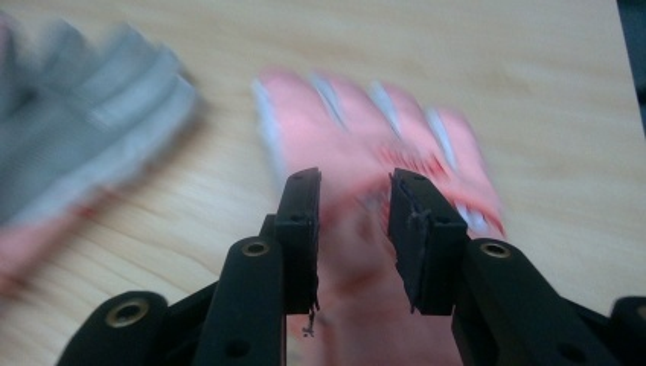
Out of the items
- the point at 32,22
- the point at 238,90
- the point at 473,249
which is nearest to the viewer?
the point at 473,249

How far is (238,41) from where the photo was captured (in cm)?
24.9

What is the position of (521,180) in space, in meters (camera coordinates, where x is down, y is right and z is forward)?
(-0.001, 0.105, 0.173)

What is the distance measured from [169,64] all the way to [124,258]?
112 mm

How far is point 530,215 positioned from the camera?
0.532ft

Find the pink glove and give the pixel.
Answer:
[358,144]

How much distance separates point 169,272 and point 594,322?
151 millimetres

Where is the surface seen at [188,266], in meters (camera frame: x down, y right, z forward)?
(0.038, -0.062, 0.152)

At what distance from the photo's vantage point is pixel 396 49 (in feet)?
0.782

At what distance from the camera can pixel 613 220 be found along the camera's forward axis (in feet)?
0.523

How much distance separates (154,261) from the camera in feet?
0.505

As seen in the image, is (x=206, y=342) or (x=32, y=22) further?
(x=32, y=22)

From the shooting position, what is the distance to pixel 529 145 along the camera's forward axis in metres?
0.186

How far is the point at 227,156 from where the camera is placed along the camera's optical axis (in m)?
0.188

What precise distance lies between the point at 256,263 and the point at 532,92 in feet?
0.717

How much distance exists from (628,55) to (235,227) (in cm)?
28.8

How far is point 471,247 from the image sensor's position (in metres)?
0.070

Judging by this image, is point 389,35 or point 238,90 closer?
point 238,90
